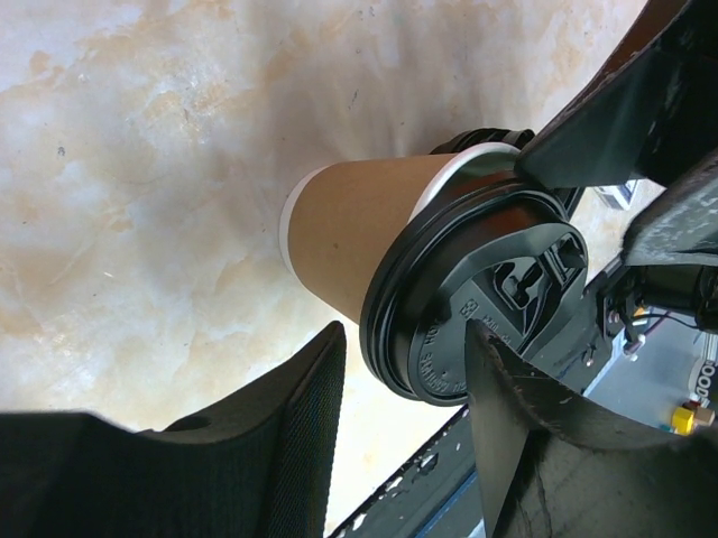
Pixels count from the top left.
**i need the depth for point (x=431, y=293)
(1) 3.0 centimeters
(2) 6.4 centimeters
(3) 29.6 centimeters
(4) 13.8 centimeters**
(4) 13.8 centimeters

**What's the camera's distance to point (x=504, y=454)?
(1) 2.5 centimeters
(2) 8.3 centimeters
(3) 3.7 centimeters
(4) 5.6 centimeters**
(2) 8.3 centimeters

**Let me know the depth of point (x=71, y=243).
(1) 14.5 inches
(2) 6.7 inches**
(2) 6.7 inches

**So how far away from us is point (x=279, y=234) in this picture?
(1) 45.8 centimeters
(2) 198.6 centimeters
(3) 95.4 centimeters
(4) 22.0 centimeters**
(4) 22.0 centimeters

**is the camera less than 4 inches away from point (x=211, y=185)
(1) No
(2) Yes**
(1) No

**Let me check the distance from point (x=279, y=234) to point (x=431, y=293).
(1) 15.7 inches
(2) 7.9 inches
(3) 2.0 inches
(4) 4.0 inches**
(4) 4.0 inches

